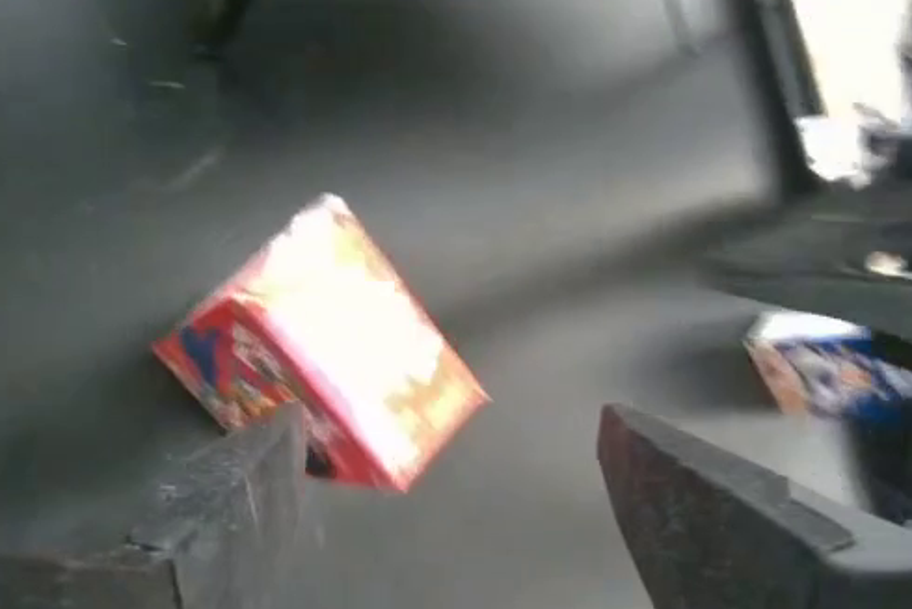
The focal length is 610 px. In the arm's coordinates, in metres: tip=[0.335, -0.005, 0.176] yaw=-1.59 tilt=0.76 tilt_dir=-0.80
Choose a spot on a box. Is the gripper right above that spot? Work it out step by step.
Box: pixel (330, 338)
Spot straight below the gripper: (196, 424)
Gap right in the picture: about 0.001 m
Gap up in the picture: about 0.023 m
Picture right, in the arm's axes = (cos(yaw), sin(yaw)) = (cos(-1.59), sin(-1.59)) = (-0.019, -1.000)
Picture up, in the arm's axes = (-sin(yaw), cos(yaw)) = (1.000, -0.019)
Move = gap right * picture right + gap up * picture up = 0.001 * (-0.019, -1.000) + 0.023 * (1.000, -0.019) = (0.023, -0.001) m
Target = tip + move = (0.335, -0.005) + (0.023, -0.001) = (0.358, -0.006) m
Length of the move = sqrt(0.023^2 + (-0.001)^2) = 0.023 m
Lined up (within 0.02 m)? 0.023 >= 0.02, so no
